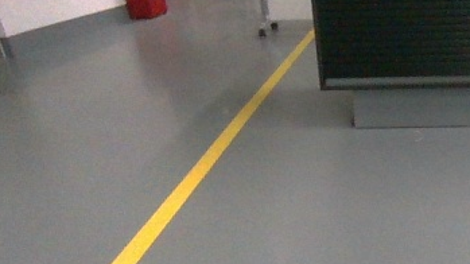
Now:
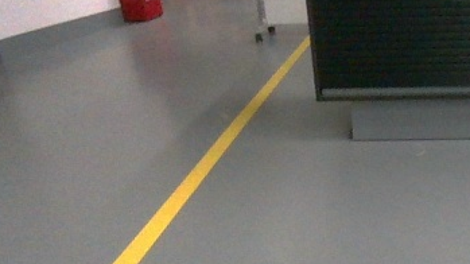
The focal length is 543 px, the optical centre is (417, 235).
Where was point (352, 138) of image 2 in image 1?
[354, 125]
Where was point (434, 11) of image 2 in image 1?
[431, 4]
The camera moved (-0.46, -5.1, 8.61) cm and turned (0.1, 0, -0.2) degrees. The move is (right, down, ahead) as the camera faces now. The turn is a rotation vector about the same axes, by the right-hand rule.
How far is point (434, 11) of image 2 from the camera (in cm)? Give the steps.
Match in image 1: (431, 4)
Lens distortion: small
With the camera's turn undone = (431, 4) rotated by (-0.1, 0, 0.2) degrees = (432, 5)
Shift in y = 5 − 11 = -6 px, too small to triangulate
Depth by eye ≈ 146.2 cm
